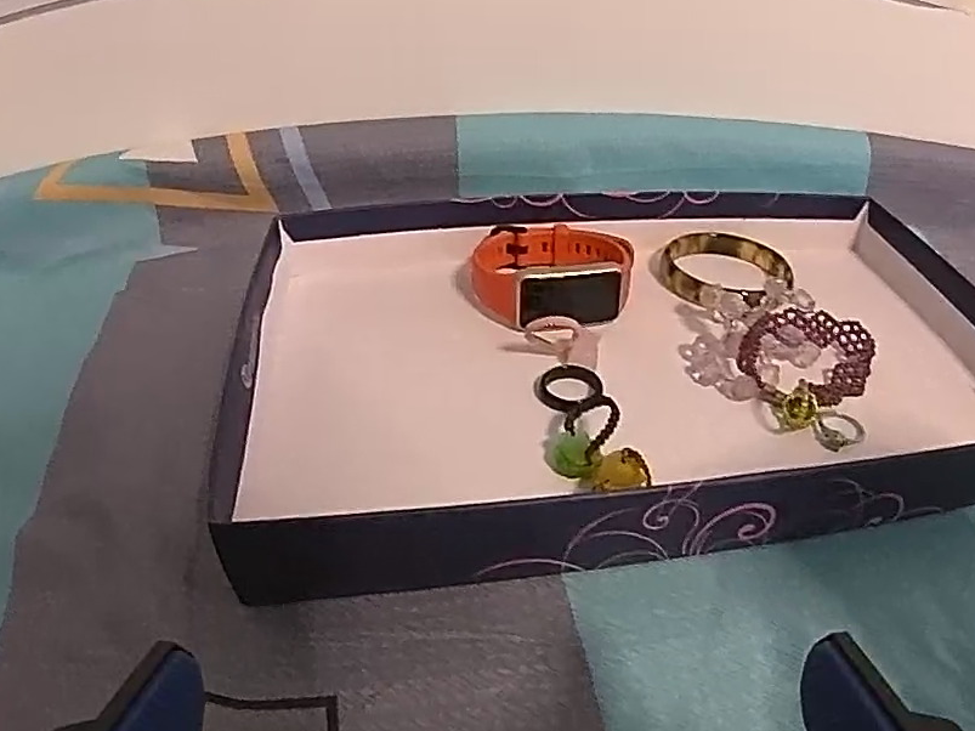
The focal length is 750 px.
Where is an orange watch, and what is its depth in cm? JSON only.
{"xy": [529, 273], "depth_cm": 27.4}
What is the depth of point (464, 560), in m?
0.190
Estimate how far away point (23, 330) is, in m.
0.302
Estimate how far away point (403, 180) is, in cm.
37.9
